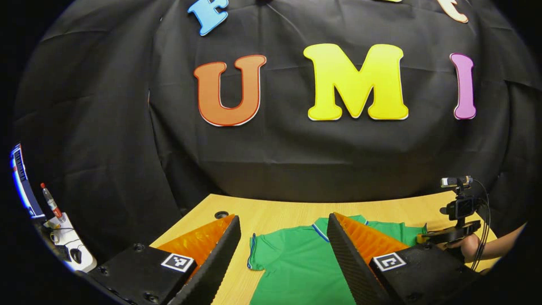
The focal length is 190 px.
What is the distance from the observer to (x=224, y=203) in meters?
0.648

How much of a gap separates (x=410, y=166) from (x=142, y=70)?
1.183 meters

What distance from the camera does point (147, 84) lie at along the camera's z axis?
2.096ft

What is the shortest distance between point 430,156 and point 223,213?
762 millimetres

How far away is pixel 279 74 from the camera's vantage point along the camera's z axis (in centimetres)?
56.1

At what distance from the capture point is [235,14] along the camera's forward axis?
1.797 ft

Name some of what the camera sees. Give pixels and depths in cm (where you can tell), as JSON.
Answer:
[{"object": "shirt", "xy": [295, 277], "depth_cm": 30.0}, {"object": "red-capped bottle", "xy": [49, 200]}]

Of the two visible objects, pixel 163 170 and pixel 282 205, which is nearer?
pixel 282 205

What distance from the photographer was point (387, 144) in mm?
495

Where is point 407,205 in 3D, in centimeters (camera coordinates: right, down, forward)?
(46.2, 21.9, 47.2)

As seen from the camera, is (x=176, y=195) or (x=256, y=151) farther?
(x=176, y=195)

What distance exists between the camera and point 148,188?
0.653 m

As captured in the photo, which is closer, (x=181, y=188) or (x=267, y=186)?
(x=267, y=186)

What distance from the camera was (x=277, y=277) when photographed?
0.999 ft

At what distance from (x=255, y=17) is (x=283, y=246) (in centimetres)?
90.3

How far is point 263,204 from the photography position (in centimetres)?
63.8

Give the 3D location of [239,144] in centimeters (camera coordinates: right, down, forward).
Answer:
(-11.6, -3.1, 65.0)

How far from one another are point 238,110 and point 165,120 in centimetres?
33.5
